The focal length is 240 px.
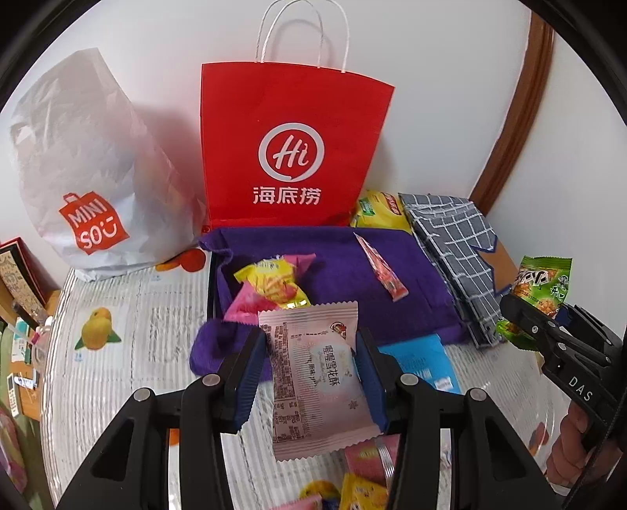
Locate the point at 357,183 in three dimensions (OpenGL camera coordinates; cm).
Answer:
(7.0, 13.0, -32.9)

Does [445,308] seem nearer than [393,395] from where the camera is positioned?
No

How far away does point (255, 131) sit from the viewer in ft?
0.801

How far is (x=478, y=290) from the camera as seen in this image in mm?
352

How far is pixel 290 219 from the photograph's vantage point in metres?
0.357

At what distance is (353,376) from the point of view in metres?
0.101

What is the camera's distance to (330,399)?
96 mm

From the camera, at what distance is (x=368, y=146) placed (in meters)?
0.285

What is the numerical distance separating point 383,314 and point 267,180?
242 millimetres

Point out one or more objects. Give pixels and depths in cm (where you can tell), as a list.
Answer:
- thin red stick packet (382, 273): 35.8 cm
- white plastic bag (86, 165)
- pale pink snack packet (318, 377): 10.1 cm
- green bag (543, 286)
- purple cloth tray (415, 271): 37.3 cm
- red paper bag (290, 149): 27.3 cm

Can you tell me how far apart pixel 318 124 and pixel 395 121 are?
0.744 feet

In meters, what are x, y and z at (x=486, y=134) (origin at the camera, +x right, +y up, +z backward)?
(0.458, 0.357, -0.418)

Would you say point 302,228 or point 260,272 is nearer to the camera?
point 260,272

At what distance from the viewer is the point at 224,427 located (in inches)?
2.41

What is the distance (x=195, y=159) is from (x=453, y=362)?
1.670 feet

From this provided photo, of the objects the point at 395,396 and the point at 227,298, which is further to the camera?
the point at 227,298

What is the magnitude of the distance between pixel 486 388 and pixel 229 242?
45.3 cm

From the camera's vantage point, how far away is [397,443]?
6.91 inches
